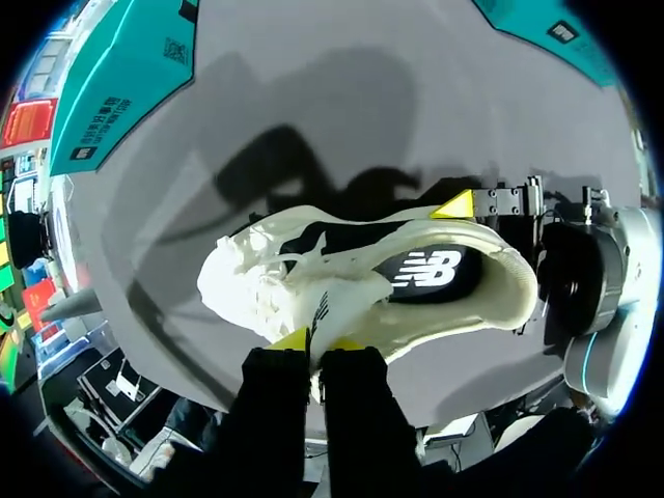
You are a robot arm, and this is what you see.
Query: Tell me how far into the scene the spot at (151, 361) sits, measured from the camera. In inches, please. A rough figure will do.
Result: 15 in.
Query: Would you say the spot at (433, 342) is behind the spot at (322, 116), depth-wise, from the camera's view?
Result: Yes.
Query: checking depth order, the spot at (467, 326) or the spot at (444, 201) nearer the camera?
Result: The spot at (467, 326).
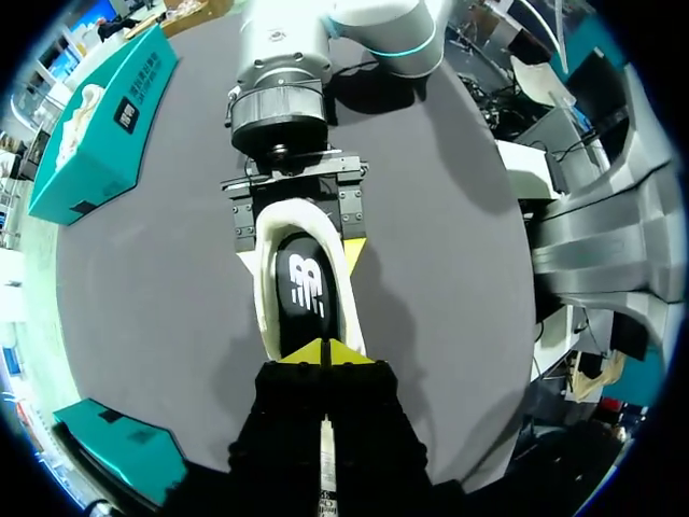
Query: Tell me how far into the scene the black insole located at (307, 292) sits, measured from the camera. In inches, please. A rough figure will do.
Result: 8 in.
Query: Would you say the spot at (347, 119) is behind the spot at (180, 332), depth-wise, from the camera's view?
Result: Yes.
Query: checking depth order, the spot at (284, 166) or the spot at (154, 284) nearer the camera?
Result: The spot at (284, 166).
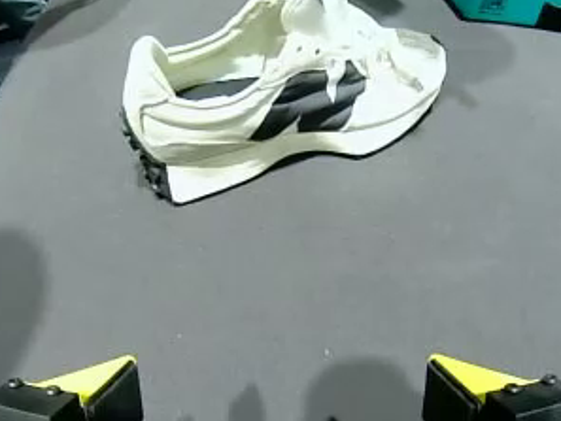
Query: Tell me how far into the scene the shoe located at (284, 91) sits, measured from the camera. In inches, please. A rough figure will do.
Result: 10 in.
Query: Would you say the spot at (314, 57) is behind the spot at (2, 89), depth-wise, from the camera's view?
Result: No.
